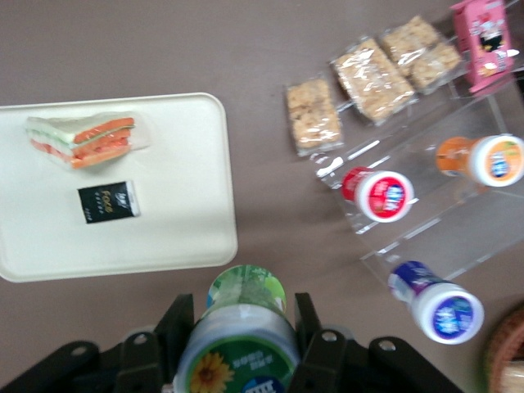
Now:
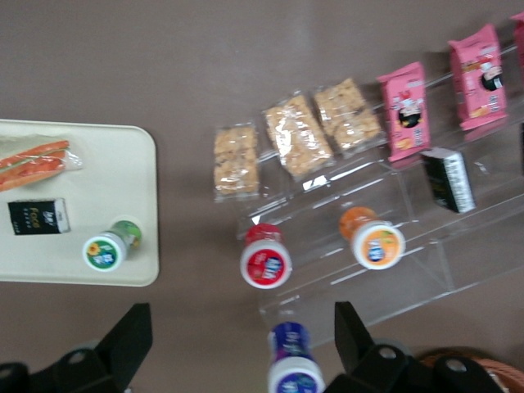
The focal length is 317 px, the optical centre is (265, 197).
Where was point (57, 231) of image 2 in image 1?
[131, 213]
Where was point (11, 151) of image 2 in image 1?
[87, 125]
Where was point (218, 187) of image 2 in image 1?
[302, 140]
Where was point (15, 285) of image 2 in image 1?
[87, 281]
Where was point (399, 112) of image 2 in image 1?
[480, 36]
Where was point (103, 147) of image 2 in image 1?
[170, 120]
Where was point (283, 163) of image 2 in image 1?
[361, 110]
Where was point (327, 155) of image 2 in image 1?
[409, 92]
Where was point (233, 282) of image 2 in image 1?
[315, 248]
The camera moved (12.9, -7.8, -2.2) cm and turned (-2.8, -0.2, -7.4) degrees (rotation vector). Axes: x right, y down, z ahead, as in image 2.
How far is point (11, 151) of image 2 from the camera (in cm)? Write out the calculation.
Same point in image 1: (87, 125)
Lens distortion: small
With the camera's turn undone = (87, 125) rotated by (2.8, 0.2, 7.4) degrees = (98, 86)
Parallax in x = 98 - 11 = 87 px
Pixels from centre = 98 - 265 = -167 px
Depth = (focal length × move right - pixels from centre × move ahead) / parallax = (317 × 12.9 - (-167) × (-2.2)) / 87 = (4089.3 - 367.4) / 87 = 3721.9 / 87 = 42.8 cm
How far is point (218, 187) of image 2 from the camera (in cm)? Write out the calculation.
Same point in image 1: (302, 140)
Lens distortion: small
With the camera's turn undone = (302, 140) rotated by (2.8, 0.2, 7.4) degrees = (312, 129)
Parallax in x = 312 - 218 = 94 px
Pixels from centre = 312 - 265 = 47 px
Depth = (focal length × move right - pixels from centre × move ahead) / parallax = (317 × 12.9 - 47 × (-2.2)) / 94 = (4089.3 - (-103.4)) / 94 = 4192.7 / 94 = 44.6 cm
